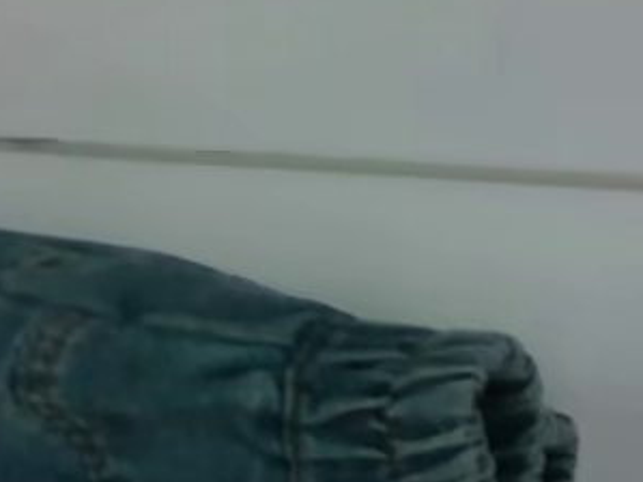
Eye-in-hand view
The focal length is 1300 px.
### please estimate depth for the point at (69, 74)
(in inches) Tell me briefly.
It's roughly 15.6 in from the lens.

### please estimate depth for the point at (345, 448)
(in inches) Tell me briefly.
It's roughly 9.9 in from the lens.

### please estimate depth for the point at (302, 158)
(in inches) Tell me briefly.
It's roughly 14.4 in from the lens.

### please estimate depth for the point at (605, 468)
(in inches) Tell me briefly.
It's roughly 11.9 in from the lens.

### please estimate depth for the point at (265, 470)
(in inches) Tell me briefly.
It's roughly 10.3 in from the lens.

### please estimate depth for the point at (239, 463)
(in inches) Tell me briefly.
It's roughly 10.4 in from the lens.

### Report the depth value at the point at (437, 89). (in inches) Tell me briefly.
It's 14.5 in away.

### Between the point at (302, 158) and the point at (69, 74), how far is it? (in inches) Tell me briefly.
About 3.3 in, straight-line.

